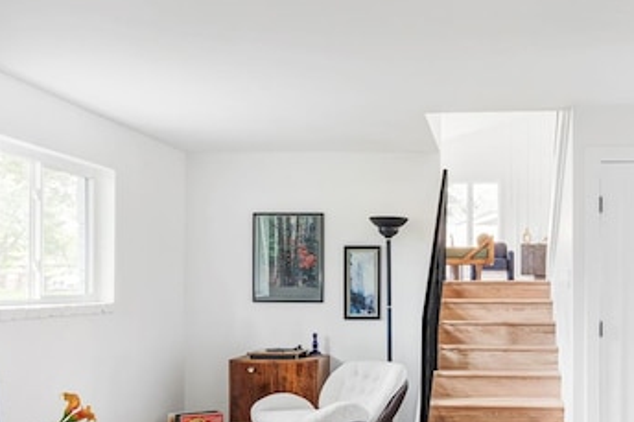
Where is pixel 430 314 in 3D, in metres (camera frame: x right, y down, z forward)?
(0.74, 0.67, 5.56)

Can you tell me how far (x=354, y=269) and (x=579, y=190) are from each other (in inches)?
92.5

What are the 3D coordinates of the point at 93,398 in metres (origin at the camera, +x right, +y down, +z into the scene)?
(-1.39, 1.18, 5.49)

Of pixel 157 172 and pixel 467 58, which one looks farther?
pixel 157 172

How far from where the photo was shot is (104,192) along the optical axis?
19.3 feet

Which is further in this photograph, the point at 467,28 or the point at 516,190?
the point at 516,190

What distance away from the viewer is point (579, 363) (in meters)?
5.05

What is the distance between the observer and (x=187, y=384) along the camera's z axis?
7.14 m

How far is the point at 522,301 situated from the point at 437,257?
42.1 inches

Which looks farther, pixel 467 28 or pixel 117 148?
pixel 117 148

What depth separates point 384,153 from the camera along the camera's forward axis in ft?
23.3

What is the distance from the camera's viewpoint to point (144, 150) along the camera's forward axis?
21.0 ft

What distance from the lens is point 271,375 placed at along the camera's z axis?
6491mm

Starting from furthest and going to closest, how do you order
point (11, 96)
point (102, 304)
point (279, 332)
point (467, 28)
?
point (279, 332), point (102, 304), point (11, 96), point (467, 28)

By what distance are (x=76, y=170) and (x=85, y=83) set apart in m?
0.97

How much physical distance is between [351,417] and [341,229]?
203 cm

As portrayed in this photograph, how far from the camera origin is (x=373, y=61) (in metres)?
4.22

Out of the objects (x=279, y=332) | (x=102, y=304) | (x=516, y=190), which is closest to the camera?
(x=102, y=304)

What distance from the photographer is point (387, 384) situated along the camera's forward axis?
587cm

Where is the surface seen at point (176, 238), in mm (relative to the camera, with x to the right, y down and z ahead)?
(-1119, 226, 7038)

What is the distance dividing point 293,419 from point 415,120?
209 cm

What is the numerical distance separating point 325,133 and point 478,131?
14.7 feet

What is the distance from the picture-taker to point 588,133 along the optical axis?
5159mm
